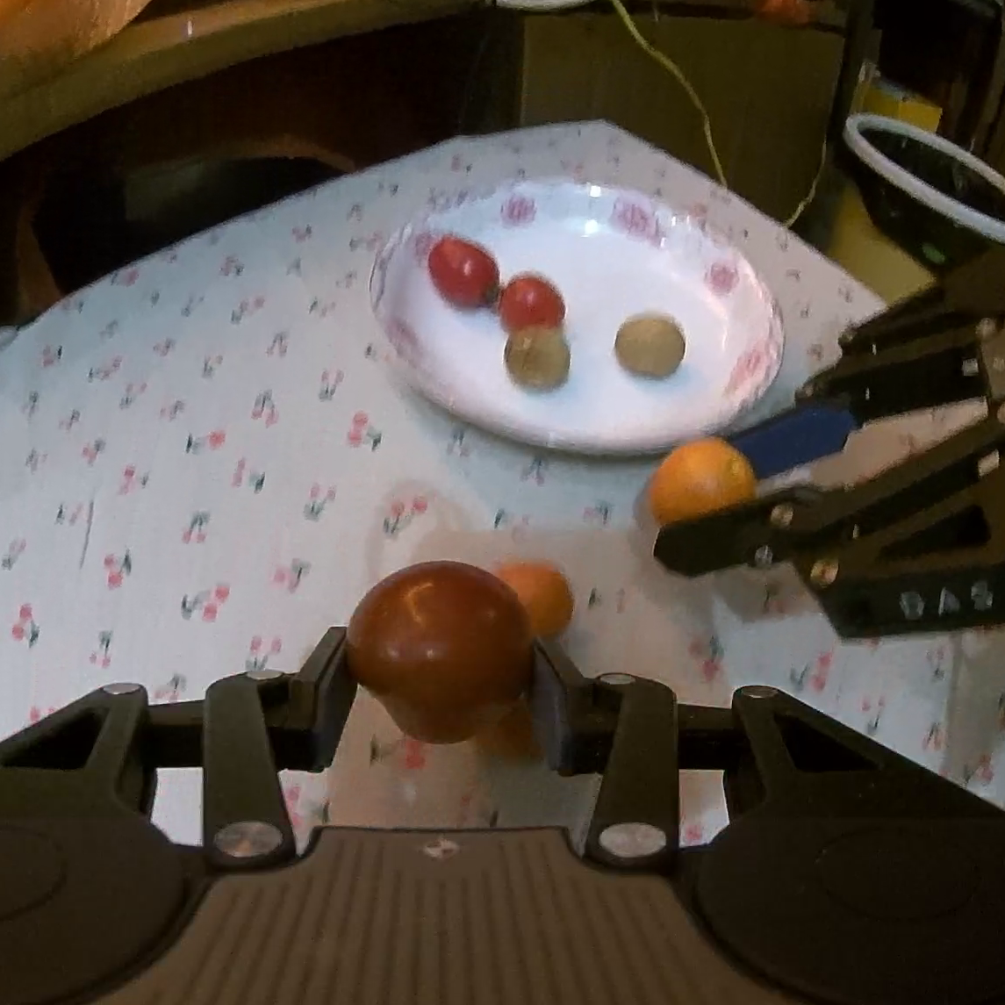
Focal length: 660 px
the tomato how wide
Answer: Around 3.9 cm
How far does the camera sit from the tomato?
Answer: Around 12.7 cm
